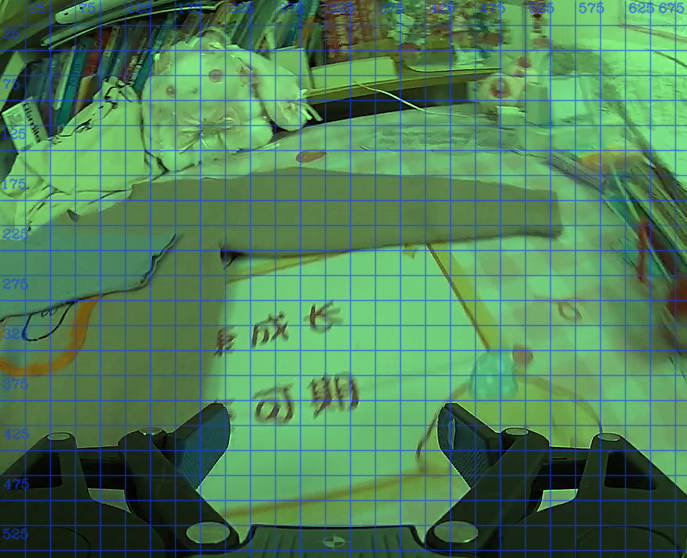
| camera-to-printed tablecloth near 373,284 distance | 30 centimetres |
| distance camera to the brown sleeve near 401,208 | 36 centimetres |
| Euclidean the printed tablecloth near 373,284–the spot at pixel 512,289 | 10 centimetres |
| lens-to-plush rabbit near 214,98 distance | 48 centimetres |
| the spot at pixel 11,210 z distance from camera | 52 centimetres |
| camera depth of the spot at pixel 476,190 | 37 centimetres |
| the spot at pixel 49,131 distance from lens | 57 centimetres |
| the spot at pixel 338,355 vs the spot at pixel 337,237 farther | the spot at pixel 337,237 |
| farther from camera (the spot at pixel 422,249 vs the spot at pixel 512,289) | the spot at pixel 422,249 |
